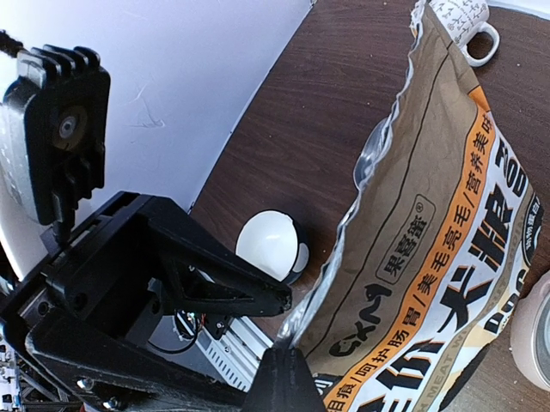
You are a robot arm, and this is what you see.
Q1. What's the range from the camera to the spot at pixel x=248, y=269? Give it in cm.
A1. 12.2 cm

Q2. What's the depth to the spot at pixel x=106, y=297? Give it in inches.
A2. 4.3 in

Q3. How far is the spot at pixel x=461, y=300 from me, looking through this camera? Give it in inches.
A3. 5.3 in

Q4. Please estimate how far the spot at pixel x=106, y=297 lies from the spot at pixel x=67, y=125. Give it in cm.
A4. 7.8 cm

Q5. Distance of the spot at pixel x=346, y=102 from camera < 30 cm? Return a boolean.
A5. False

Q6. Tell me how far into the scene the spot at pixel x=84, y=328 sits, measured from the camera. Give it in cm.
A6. 7.7 cm

